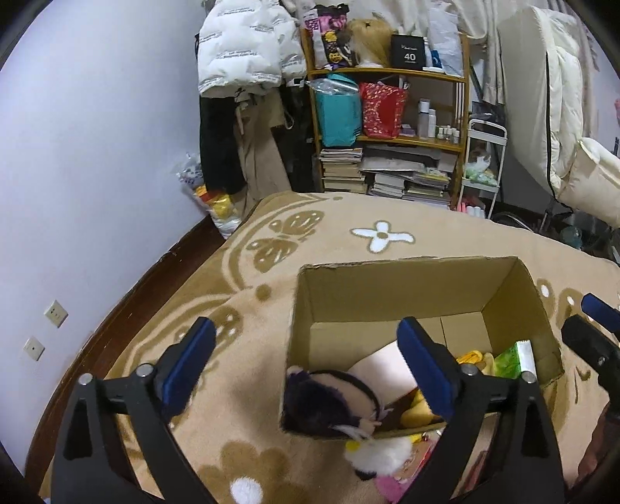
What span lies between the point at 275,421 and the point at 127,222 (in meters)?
1.01

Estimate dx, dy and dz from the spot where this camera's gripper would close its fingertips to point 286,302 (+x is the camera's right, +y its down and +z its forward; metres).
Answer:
(-0.028, 0.033, 0.191)

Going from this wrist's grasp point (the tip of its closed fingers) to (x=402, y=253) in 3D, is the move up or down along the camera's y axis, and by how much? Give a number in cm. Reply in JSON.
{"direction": "up", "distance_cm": 3.4}

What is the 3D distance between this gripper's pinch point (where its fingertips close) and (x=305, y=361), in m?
0.12

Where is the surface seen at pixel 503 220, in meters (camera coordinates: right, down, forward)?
(1.109, -0.184, 0.999)

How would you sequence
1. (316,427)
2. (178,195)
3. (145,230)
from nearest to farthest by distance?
1. (316,427)
2. (145,230)
3. (178,195)

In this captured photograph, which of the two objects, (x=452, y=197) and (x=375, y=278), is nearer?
(x=375, y=278)

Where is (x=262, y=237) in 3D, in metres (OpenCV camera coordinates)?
(-0.089, -0.031, 0.476)

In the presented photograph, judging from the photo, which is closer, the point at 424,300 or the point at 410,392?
the point at 410,392

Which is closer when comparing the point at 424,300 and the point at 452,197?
the point at 424,300

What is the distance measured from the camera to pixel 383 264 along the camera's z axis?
20.6 centimetres

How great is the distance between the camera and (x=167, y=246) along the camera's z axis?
1.06 metres

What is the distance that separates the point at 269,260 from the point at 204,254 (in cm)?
98.3

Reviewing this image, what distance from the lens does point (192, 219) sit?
1.17 metres

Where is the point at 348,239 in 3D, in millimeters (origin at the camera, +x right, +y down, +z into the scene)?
(73, -24, 412)

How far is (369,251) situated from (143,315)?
1.10 meters

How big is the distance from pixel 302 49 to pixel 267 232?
0.83 meters

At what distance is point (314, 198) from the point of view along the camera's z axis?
57.9 centimetres

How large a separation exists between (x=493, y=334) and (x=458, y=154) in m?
0.97

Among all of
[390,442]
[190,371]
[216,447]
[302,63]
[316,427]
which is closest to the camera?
[190,371]

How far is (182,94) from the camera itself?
854mm

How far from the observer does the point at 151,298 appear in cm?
98.5

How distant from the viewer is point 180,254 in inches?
44.37

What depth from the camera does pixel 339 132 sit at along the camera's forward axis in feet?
3.08

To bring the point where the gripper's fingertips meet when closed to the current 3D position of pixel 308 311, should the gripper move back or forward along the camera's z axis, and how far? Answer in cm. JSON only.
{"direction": "forward", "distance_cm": 12.1}

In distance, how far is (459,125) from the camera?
2.720 ft

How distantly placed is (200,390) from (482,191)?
143.7cm
